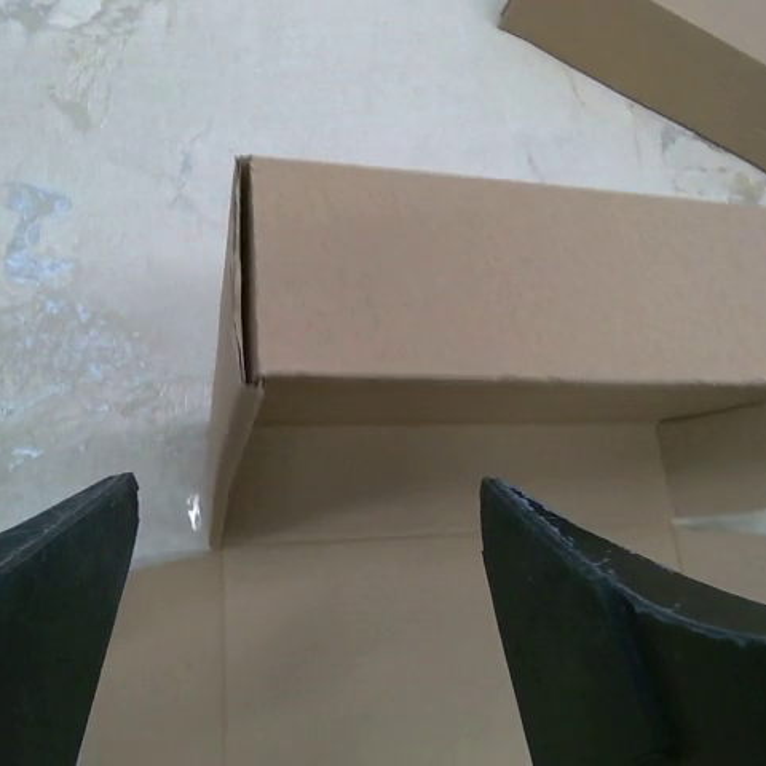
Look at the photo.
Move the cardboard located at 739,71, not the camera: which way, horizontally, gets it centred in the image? Left.
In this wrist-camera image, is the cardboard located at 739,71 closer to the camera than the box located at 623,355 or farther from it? Farther.
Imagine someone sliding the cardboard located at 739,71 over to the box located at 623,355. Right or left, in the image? Left.
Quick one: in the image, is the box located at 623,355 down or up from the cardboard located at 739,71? Down.
